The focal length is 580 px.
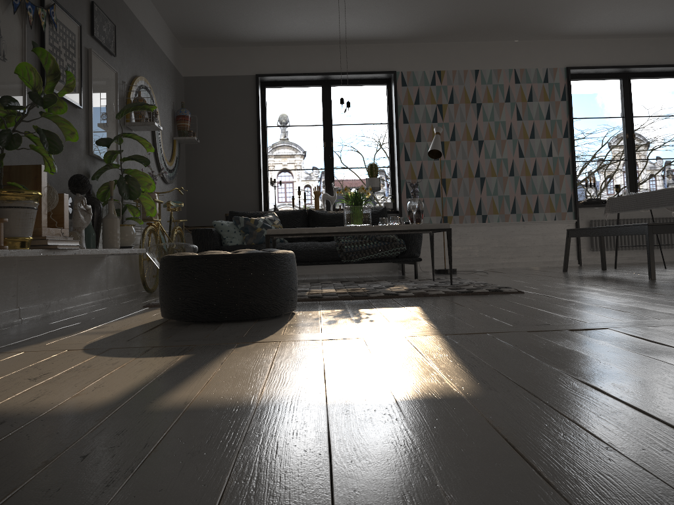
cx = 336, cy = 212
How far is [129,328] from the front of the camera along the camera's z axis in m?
2.74

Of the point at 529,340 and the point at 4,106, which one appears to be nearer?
the point at 529,340

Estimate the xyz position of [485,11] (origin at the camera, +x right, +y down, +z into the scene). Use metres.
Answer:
(1.71, -2.32, 6.70)

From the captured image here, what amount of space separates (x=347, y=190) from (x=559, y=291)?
5.98 ft

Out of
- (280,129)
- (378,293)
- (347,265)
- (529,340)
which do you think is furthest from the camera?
(280,129)

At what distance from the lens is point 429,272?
23.5ft

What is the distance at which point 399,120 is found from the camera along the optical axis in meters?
7.60

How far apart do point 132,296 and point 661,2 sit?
21.2 ft

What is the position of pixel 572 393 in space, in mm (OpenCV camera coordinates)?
(534, 410, 1319)

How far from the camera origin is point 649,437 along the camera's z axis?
40.0 inches

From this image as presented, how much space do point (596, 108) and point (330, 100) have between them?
121 feet

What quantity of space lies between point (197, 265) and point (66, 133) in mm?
972

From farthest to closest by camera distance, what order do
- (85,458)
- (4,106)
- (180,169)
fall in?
(180,169) → (4,106) → (85,458)

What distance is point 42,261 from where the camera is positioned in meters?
3.51

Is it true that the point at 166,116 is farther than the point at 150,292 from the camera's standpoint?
Yes

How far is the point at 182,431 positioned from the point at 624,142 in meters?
8.10

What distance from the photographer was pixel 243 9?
6413 millimetres

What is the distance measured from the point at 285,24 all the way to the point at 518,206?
3743mm

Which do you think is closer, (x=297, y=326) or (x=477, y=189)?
(x=297, y=326)

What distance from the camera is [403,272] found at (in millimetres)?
6659

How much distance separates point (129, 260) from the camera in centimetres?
514

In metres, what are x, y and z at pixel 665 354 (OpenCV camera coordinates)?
(0.97, 0.42, 1.72)

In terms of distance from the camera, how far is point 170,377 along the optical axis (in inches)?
64.3
